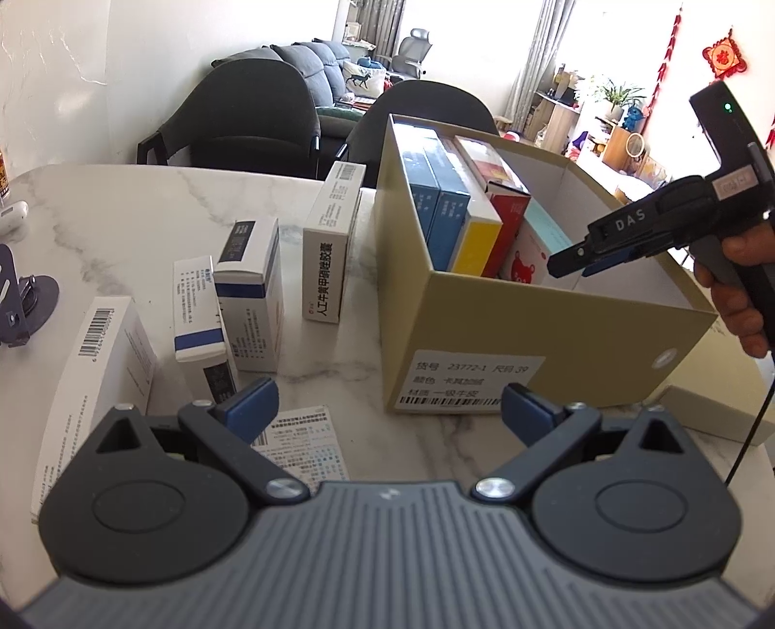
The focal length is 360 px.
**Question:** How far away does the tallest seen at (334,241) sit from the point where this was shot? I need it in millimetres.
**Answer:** about 222 millimetres

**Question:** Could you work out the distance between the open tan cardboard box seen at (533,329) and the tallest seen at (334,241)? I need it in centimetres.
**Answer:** about 12.8 centimetres

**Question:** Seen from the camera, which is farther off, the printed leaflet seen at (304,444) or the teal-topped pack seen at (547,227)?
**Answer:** the teal-topped pack

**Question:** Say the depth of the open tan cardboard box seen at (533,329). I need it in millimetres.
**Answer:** about 173 millimetres

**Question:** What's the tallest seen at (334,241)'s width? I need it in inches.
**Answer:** about 1.2 inches

